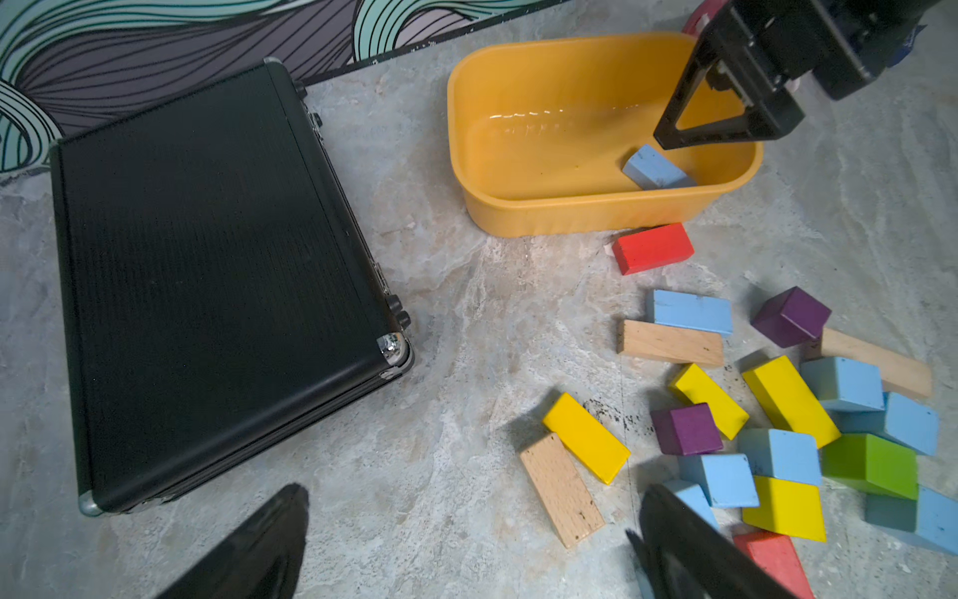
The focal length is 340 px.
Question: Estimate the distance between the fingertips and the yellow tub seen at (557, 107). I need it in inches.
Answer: 14.3 inches

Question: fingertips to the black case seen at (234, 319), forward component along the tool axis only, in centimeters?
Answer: 13.7 centimeters

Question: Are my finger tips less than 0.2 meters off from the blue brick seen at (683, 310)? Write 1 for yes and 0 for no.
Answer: 0

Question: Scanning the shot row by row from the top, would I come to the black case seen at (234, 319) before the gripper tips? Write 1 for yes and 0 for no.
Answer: 1

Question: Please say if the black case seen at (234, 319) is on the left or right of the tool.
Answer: Left

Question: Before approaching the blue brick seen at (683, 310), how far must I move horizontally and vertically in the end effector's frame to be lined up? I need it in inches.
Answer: 6.7 inches to the right, then 1.5 inches down

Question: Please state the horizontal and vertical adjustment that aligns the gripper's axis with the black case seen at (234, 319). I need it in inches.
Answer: 6.4 inches to the left, then 0.9 inches down

